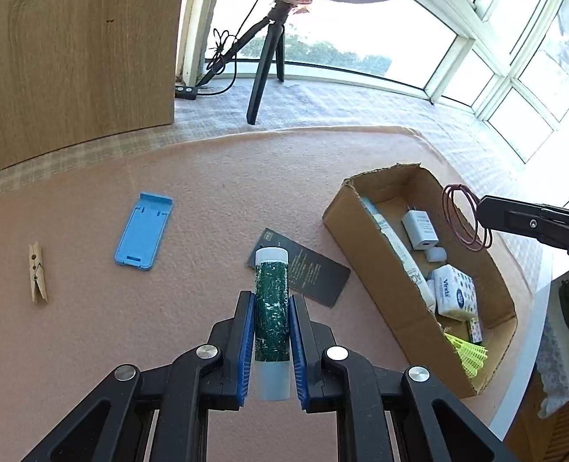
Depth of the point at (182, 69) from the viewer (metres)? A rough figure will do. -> Around 0.38 m.
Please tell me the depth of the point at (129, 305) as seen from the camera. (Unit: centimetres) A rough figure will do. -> Around 19 cm.
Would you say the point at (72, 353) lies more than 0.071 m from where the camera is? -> Yep.
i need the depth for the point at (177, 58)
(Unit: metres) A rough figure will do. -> Around 0.36 m.
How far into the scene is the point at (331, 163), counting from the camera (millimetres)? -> Around 377 mm.
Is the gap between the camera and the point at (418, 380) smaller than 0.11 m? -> Yep.
